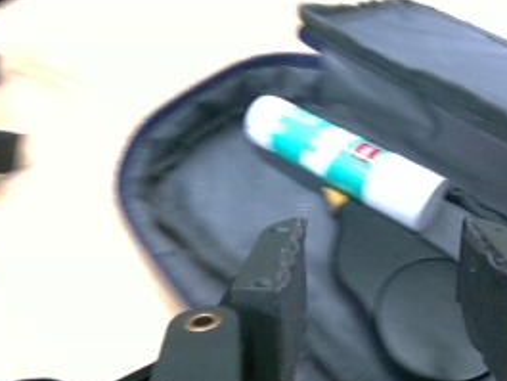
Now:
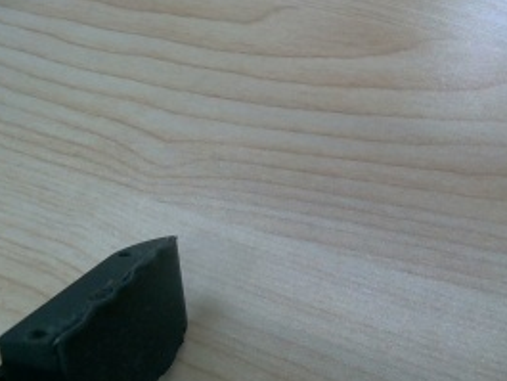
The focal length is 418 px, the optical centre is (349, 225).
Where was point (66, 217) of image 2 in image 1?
out of view
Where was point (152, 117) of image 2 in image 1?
out of view
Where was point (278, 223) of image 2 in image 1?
out of view
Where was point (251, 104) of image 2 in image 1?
out of view
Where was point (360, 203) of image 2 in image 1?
out of view
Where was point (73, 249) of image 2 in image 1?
out of view
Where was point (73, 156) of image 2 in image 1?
out of view
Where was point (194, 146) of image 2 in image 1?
out of view
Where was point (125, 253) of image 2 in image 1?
on the gripper
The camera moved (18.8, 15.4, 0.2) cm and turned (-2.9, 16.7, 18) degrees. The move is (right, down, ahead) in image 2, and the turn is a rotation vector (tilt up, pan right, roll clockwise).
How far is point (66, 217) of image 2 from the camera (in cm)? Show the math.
In image 1: out of view, so can't triangulate
Depth ≈ 10.9 cm
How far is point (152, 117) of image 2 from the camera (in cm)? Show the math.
In image 1: out of view, so can't triangulate
Depth ≈ 12.4 cm
